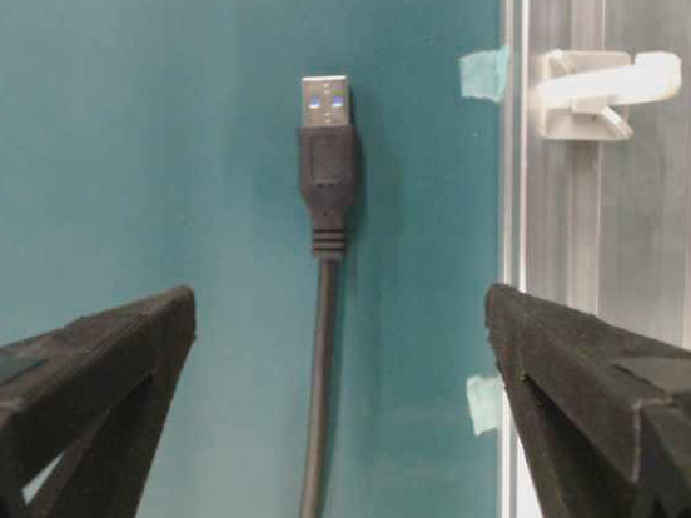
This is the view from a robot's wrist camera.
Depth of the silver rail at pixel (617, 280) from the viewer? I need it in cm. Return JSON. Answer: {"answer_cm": 19.9}
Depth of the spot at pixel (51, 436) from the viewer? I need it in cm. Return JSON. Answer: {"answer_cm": 10.0}
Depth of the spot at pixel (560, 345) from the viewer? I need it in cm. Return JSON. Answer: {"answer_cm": 11.4}
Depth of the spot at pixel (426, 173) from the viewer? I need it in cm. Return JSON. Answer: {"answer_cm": 22.1}
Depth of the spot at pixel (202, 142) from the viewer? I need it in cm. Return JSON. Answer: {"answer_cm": 21.9}
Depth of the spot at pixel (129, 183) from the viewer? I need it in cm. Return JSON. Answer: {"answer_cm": 22.1}
